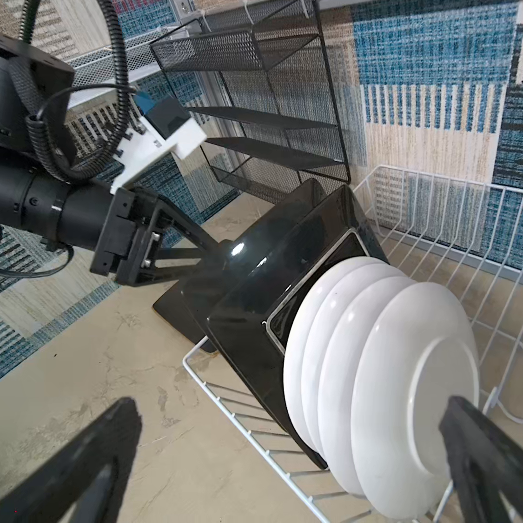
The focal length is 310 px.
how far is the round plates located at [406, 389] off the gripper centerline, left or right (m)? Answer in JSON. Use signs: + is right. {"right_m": 0.095}
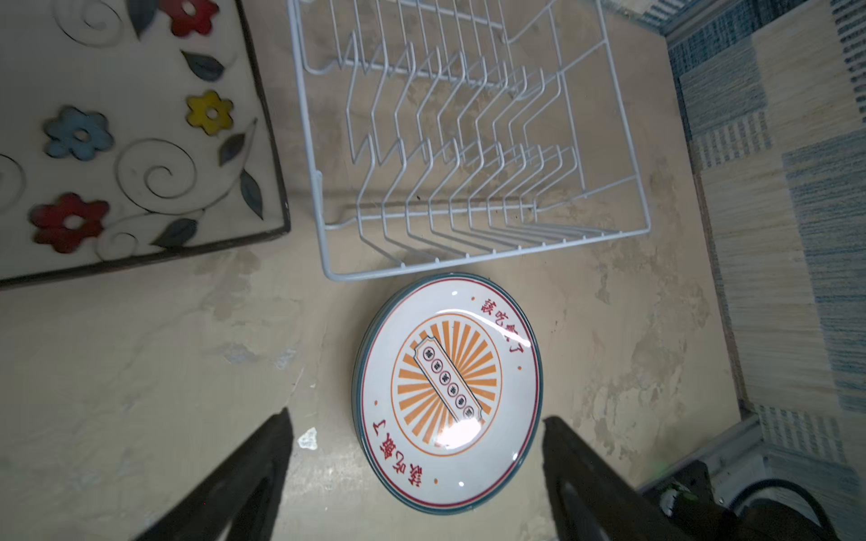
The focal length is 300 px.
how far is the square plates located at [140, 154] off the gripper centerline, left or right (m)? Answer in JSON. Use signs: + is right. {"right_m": -0.193}
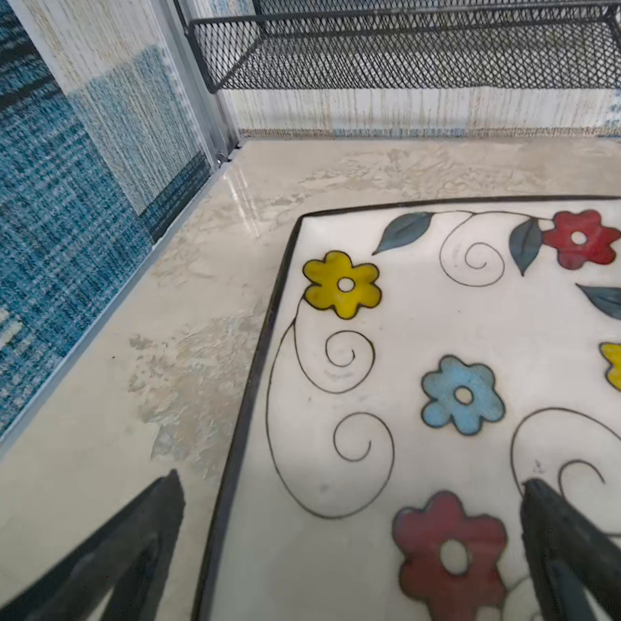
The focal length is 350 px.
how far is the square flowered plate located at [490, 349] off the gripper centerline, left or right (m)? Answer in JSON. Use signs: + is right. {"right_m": 0.069}
